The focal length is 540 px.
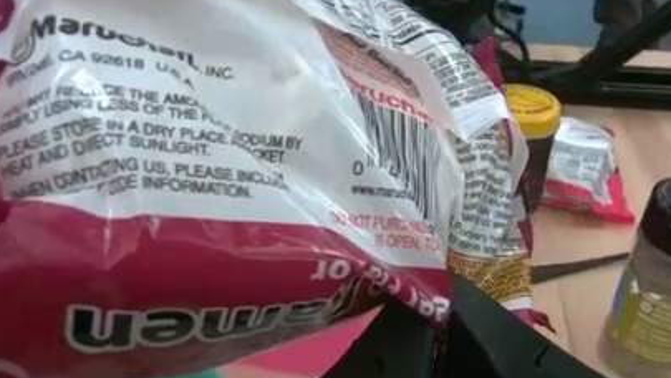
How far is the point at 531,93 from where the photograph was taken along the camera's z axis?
1.030ft

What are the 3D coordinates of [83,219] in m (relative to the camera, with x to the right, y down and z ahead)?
(-0.032, 0.004, 0.071)

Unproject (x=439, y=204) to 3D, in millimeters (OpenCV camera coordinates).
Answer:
(20, 3, 100)

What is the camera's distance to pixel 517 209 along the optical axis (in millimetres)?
117

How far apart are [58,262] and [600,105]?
1.874 feet

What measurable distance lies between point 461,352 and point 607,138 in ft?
1.339

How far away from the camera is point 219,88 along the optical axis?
3.31 inches

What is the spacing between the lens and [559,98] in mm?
545

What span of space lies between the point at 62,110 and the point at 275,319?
41mm

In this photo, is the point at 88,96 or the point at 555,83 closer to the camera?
the point at 88,96

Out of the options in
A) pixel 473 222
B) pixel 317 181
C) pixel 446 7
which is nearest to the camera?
pixel 317 181

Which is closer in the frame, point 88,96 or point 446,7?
point 88,96

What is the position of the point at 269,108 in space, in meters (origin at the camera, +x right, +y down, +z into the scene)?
(-0.010, -0.012, 0.086)

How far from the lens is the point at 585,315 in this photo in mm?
307

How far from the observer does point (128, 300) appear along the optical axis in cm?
7.1

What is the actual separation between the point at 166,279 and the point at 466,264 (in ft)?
0.198

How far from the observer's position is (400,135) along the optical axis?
9.6 cm

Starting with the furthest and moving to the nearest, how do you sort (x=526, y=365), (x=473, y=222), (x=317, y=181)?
(x=473, y=222)
(x=317, y=181)
(x=526, y=365)

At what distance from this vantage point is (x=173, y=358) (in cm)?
8.0

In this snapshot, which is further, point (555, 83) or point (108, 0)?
point (555, 83)

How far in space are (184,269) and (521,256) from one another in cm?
7.6

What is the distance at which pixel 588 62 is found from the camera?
52.9cm

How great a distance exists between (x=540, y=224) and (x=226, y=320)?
0.347m
